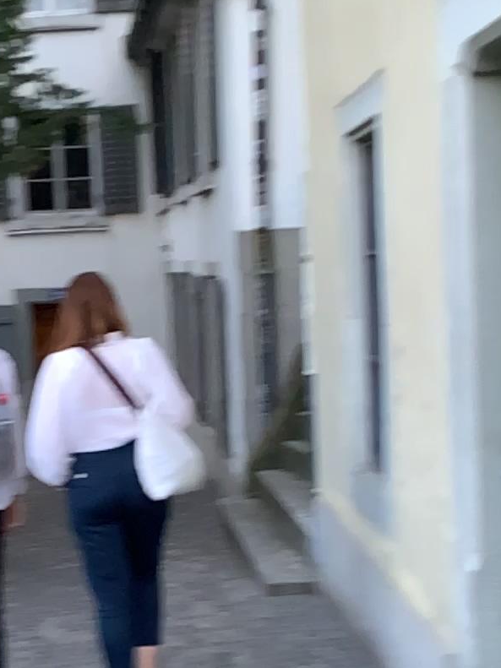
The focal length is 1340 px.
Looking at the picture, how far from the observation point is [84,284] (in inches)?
193

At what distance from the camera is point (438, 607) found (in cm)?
446

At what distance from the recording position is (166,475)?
4.79 meters

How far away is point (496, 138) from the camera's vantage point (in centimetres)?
384

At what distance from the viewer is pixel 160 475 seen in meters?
4.78
